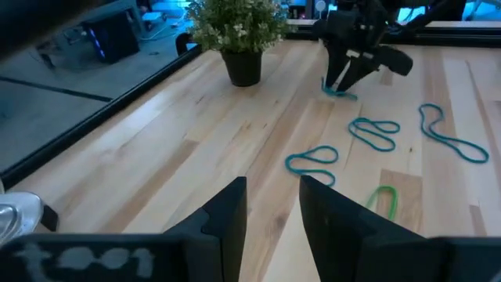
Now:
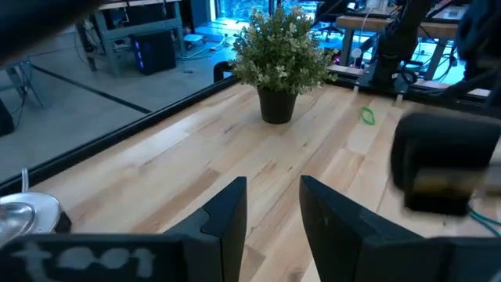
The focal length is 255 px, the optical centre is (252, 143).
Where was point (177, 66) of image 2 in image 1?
[141, 50]
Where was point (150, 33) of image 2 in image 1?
[104, 17]
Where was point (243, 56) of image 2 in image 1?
[200, 21]
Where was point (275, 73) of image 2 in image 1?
[235, 33]
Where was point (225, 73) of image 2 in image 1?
[188, 45]
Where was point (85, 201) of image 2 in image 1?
[68, 192]
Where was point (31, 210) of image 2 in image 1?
[12, 209]
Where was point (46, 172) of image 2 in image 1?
[21, 172]
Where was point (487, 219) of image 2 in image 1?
[446, 138]
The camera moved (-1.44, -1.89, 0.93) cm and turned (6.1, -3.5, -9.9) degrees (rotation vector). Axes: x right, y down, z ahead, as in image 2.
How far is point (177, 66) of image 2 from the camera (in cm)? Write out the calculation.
In image 1: (141, 50)
Lens distortion: small
Without the rotation = (141, 50) rotated by (-6.1, 3.5, 9.9) degrees = (177, 66)
Parallax in x = 177 - 177 = 0 px, too small to triangulate
Depth by eye ≈ 355.7 cm
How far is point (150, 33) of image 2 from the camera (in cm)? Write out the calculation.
In image 1: (104, 17)
Lens distortion: small
Without the rotation = (104, 17) rotated by (-6.1, 3.5, 9.9) degrees = (150, 32)
Parallax in y = 32 - 33 = -1 px, too small to triangulate
Depth by eye ≈ 316.5 cm
